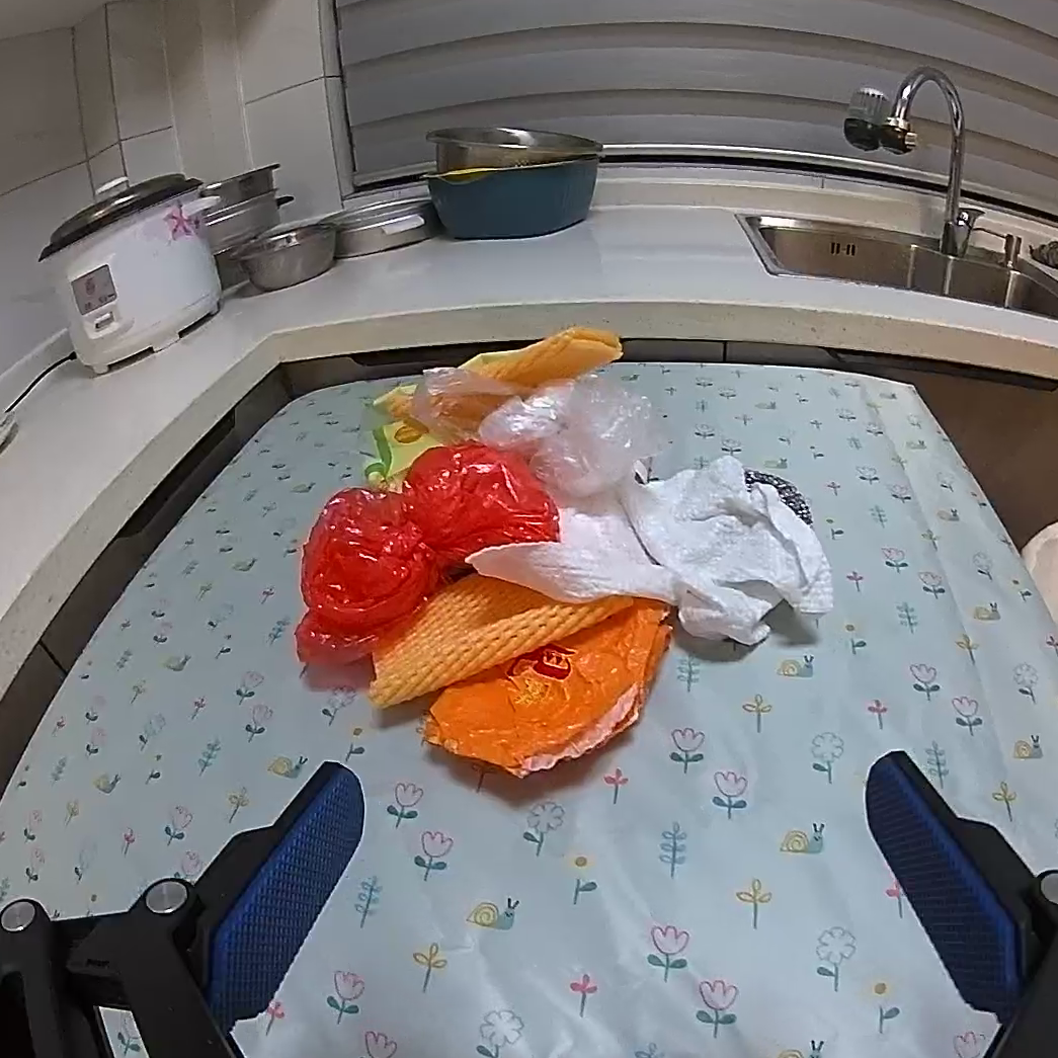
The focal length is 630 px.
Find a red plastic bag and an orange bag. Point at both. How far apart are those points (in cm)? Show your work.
Red plastic bag: at (469, 495), depth ~ 29.1 cm
Orange bag: at (543, 710), depth ~ 28.1 cm
Offset in the image plane ~ 10.6 cm
Depth offset = 29.1 - 28.1 = 1.0 cm
Total distance = sqrt(offset in the image plane**2 + depth offset**2) = sqrt(10.6**2 + 1.0**2) = 10.6 cm
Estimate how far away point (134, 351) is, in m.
0.604
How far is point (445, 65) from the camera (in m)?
0.826
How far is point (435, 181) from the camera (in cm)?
76.5
